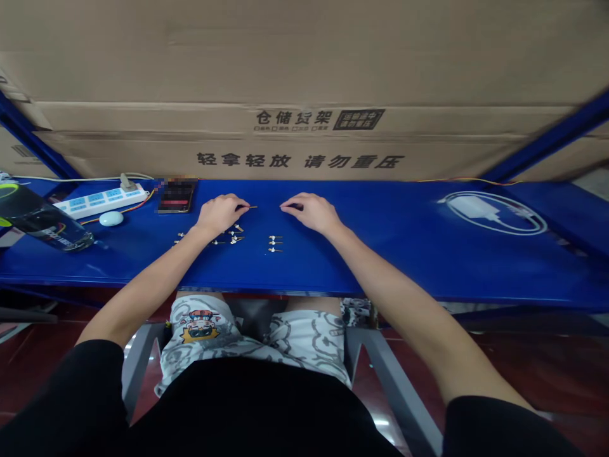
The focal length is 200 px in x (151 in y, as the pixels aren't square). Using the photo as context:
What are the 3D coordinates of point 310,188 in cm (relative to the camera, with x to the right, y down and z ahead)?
(1.2, -15.2, 61.4)

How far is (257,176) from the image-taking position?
0.544 meters

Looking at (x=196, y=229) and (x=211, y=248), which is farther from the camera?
(x=211, y=248)

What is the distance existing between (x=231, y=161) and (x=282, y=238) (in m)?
0.289

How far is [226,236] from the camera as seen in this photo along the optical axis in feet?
1.255

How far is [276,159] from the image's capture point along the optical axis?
0.497 meters

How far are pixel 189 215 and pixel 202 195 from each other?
9.3 cm

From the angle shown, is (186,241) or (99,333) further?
(186,241)

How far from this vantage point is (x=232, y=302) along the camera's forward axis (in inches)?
23.98

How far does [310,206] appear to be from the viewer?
422 millimetres

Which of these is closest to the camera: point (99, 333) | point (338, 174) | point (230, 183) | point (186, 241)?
point (99, 333)

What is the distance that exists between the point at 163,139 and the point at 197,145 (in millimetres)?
76

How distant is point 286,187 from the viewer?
58.1cm

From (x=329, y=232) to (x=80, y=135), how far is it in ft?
1.963

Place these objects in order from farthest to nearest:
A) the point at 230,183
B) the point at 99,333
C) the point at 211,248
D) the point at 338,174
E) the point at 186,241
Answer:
the point at 338,174
the point at 230,183
the point at 211,248
the point at 186,241
the point at 99,333

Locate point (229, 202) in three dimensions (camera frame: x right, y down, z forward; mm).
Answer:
(-140, -67, 369)

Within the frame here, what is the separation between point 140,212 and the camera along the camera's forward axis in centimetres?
38.2

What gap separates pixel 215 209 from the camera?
347 millimetres

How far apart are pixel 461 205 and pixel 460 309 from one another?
94.7 centimetres

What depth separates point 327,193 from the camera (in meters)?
0.658

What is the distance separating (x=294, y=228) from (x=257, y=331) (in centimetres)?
42.7

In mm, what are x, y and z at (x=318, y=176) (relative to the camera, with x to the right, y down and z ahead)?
(33, -186, 589)
